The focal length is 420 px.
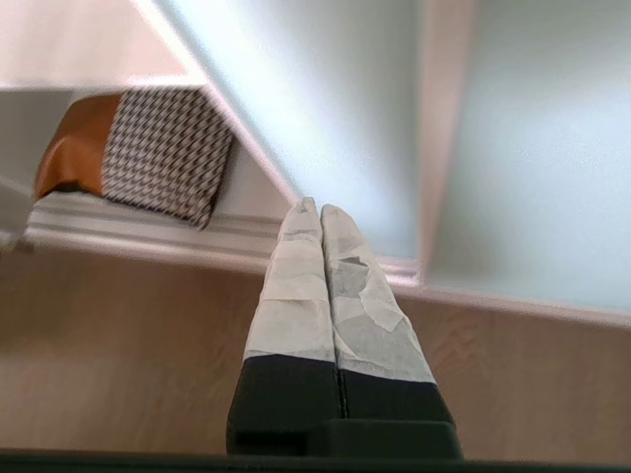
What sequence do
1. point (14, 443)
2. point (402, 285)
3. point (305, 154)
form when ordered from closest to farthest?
point (305, 154)
point (402, 285)
point (14, 443)

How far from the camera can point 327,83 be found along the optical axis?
0.872 ft

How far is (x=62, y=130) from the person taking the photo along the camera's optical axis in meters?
0.826

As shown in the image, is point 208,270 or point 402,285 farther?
point 208,270

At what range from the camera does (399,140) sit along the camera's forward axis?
0.321 metres

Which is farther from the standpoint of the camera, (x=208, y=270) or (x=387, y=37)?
(x=208, y=270)

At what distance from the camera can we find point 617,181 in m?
0.319

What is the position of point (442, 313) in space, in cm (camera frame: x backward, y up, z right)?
(-80.9, -14.4, 23.3)

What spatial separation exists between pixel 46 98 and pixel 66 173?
0.254 metres

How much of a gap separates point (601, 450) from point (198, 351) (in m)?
0.730

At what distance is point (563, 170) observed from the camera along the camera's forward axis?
31.6 cm

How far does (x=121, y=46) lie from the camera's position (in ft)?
1.344

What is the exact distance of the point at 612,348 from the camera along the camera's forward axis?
746mm

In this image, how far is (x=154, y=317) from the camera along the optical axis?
0.919 metres

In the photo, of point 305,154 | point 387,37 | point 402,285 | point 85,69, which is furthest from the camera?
point 402,285

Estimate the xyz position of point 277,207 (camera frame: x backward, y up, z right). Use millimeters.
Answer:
(-846, 58, -77)

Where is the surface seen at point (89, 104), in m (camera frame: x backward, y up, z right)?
(-0.828, 0.271, -0.464)

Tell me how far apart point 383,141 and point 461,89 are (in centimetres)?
7.9

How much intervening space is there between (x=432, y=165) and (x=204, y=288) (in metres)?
0.691

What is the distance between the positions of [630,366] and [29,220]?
1258 millimetres

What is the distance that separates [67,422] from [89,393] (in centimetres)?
7.9

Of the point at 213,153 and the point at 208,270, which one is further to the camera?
the point at 208,270

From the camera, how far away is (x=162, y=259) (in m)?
0.933
